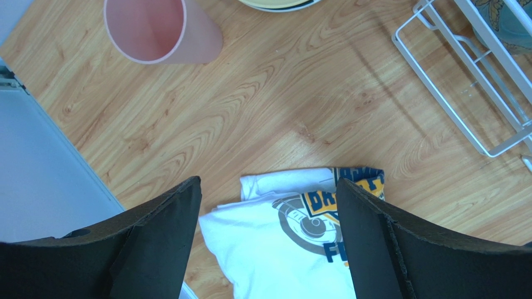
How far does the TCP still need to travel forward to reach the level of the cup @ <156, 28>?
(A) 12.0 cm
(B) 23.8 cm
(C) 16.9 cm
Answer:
(B)
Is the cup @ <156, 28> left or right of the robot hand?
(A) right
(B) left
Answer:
(B)
